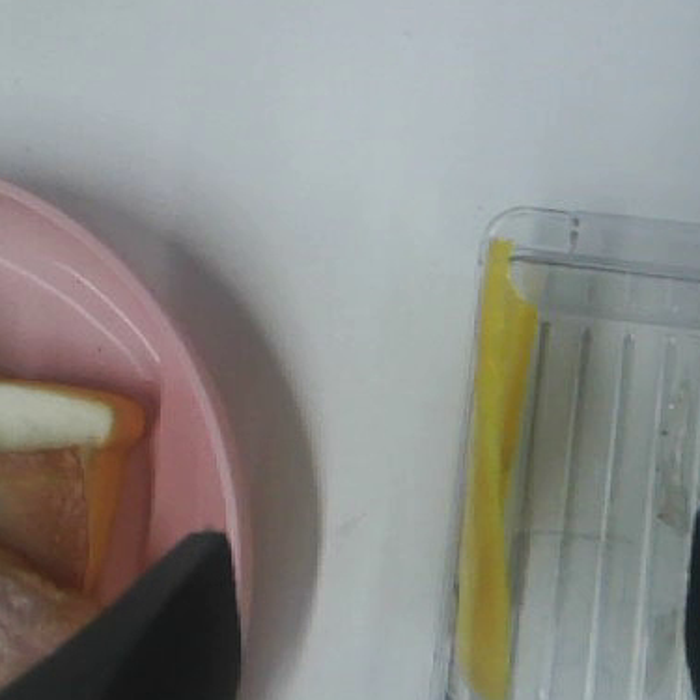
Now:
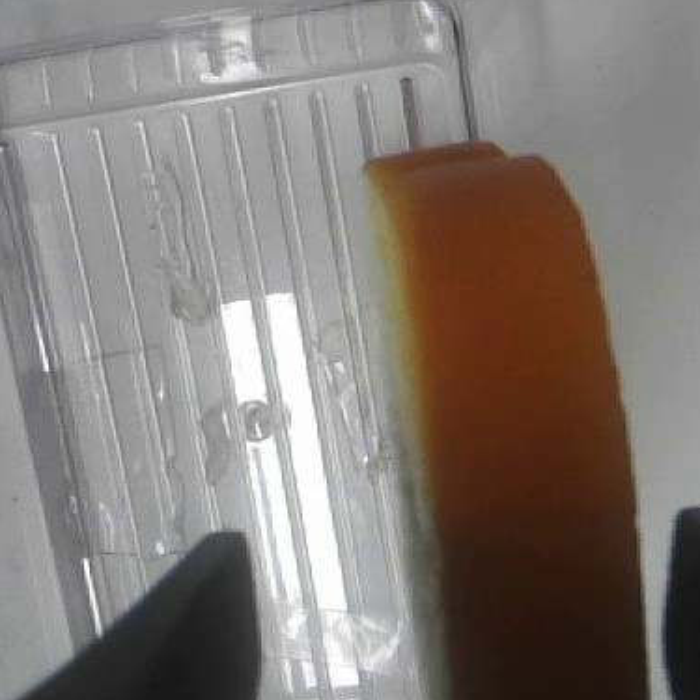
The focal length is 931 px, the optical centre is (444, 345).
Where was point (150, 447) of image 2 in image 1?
[591, 637]
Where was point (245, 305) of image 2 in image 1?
out of view
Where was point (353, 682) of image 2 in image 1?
out of view
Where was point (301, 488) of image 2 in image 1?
out of view
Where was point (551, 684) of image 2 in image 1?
out of view
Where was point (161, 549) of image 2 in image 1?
out of view
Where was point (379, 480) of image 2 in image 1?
out of view
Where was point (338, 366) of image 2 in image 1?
out of view
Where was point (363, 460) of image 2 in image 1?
out of view
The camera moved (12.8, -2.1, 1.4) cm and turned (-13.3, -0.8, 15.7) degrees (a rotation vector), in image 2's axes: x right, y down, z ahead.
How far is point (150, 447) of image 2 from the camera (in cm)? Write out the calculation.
In image 1: (591, 637)
Lens distortion: small
With the camera's turn undone = (591, 637) rotated by (13.3, 0.8, -15.7) degrees = (640, 365)
Shift in x = 640 - 150 = 490 px
Pixels from centre = 640 - 444 = 196 px
Depth = (focal length * move right - pixels from centre * move ahead) / shift = (931 * 12.8 - 196 * 1.4) / 490 = (11916.8 - 274.4) / 490 = 11642.4 / 490 = 23.8 cm
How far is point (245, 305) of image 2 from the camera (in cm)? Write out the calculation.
In image 1: out of view, so can't triangulate
Depth by eye: about 23.1 cm
